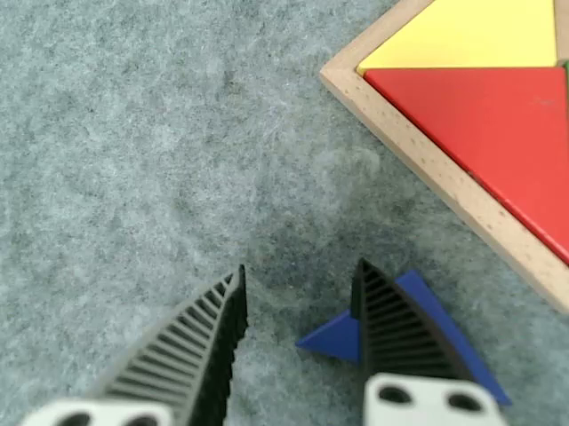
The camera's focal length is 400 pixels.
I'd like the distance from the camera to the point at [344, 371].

It's roughly 5.4 in from the lens.

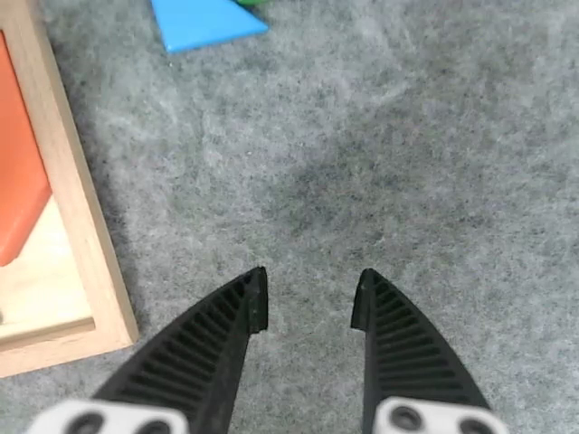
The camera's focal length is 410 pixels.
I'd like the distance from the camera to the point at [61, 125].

It's roughly 5.4 in from the lens.

